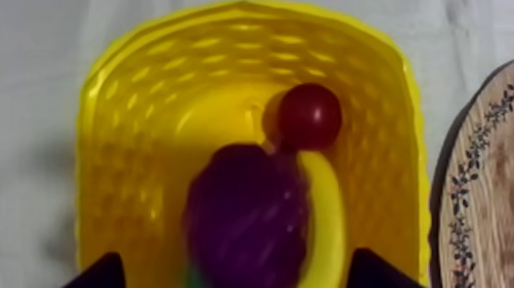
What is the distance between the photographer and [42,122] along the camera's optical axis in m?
0.32

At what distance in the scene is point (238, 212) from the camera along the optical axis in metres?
0.21

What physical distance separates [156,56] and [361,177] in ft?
0.53

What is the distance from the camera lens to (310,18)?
214mm

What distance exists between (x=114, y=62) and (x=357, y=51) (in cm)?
14.9

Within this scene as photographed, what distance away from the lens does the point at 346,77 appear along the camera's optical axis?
25.1 centimetres

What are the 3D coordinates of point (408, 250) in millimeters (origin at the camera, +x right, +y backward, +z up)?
(87, -196, -59)

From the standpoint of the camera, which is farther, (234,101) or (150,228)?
(234,101)

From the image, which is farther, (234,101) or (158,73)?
(234,101)

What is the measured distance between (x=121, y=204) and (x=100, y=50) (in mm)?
167

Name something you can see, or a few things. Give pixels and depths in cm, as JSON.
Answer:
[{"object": "banana", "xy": [325, 259], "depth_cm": 25.7}]

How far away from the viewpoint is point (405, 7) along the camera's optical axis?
1.041 feet

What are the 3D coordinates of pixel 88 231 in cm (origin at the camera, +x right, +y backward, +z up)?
(-9.8, -20.1, -5.0)

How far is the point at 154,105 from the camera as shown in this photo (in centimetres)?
27.0

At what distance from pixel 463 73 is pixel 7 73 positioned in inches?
17.83

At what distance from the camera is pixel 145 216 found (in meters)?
0.26

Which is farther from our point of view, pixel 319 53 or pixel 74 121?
pixel 74 121

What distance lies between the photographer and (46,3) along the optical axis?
13.28 inches
